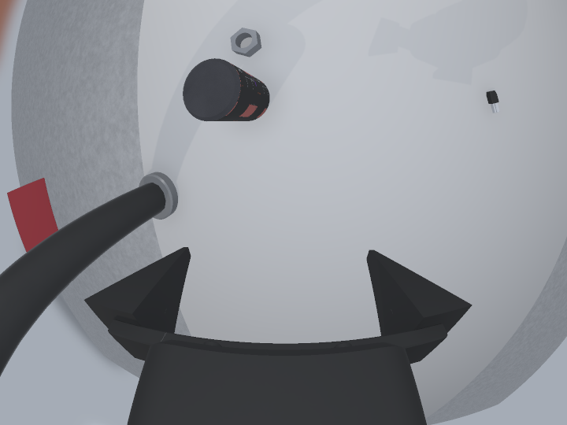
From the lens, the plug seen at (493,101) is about 20.7 centimeters away.
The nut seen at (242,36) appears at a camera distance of 25.4 centimeters.
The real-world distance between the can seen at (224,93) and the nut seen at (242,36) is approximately 15.7 centimeters.
